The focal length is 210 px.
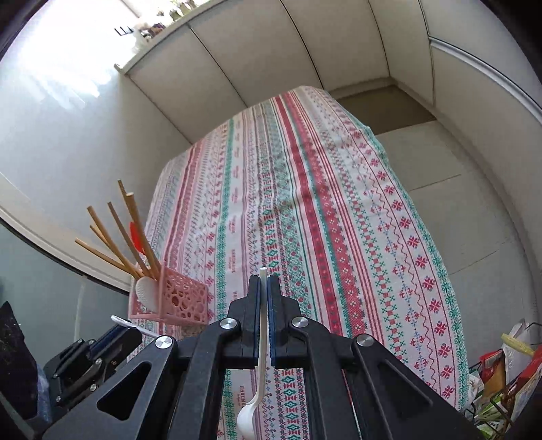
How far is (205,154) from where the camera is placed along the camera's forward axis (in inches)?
22.06

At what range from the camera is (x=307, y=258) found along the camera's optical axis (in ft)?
0.91

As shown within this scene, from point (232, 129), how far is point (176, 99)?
592 mm

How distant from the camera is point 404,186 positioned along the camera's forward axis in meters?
0.59

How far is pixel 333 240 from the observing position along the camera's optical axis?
273mm

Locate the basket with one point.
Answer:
(175,302)

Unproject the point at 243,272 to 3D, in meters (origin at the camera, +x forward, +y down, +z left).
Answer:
(0.308, 0.079, 0.041)

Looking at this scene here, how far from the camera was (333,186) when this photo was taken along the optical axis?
31.2 centimetres

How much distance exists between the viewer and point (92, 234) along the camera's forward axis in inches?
17.93

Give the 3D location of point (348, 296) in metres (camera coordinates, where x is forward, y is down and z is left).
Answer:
(0.228, 0.091, -0.094)

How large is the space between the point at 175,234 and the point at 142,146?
0.59 meters

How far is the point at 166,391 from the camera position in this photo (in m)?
0.04

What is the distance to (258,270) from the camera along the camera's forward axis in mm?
299

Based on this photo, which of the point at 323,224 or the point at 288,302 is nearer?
the point at 288,302

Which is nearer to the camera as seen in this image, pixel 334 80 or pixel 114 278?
pixel 114 278

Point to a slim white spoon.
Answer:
[259,370]

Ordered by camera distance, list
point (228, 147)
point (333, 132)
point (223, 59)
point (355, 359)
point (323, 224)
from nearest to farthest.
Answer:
point (355, 359)
point (323, 224)
point (333, 132)
point (228, 147)
point (223, 59)

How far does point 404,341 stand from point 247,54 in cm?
108.0

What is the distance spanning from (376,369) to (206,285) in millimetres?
310
